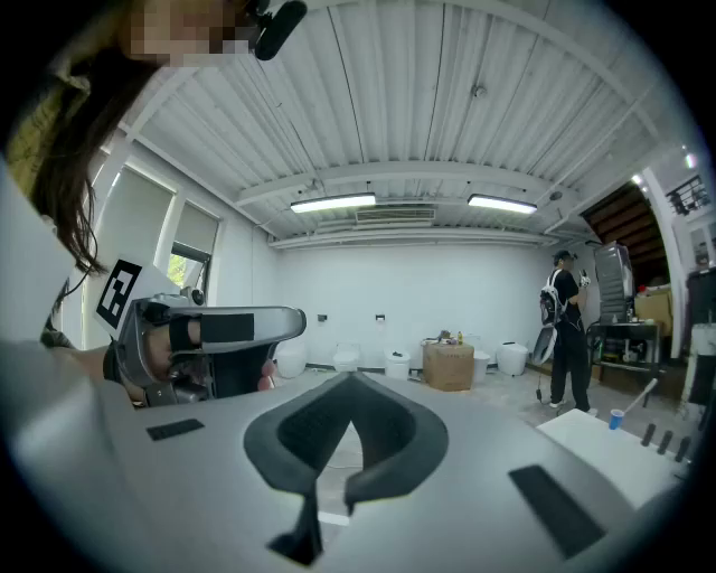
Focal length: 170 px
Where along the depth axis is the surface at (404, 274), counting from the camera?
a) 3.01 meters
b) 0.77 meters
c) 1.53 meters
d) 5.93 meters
a) 3.01 meters
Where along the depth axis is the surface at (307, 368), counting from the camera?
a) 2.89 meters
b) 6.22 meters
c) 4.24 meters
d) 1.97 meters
a) 2.89 meters
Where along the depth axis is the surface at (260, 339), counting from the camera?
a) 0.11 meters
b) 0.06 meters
a) 0.11 meters
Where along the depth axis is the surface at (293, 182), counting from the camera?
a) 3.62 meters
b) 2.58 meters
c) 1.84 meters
c) 1.84 meters
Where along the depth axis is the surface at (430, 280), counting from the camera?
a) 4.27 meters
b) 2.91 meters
b) 2.91 meters
